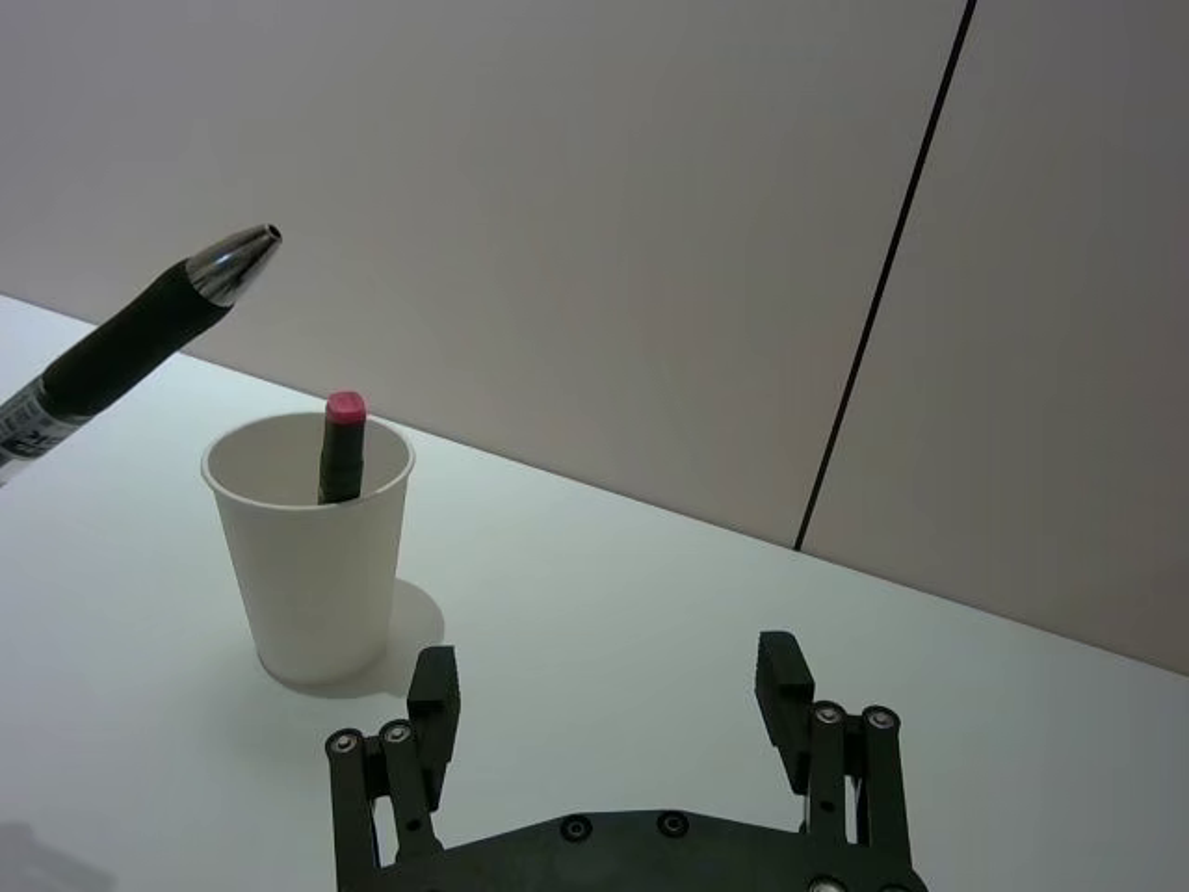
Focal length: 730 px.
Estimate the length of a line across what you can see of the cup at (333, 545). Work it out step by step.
Physical span ≈ 12.6 cm
Edges: (293, 415), (369, 662)
Apparent span = sqrt((369 - 293)^2 + (662 - 415)^2) = 258 px
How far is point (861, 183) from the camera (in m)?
0.39
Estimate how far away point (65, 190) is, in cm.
61.4
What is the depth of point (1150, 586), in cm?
41.9
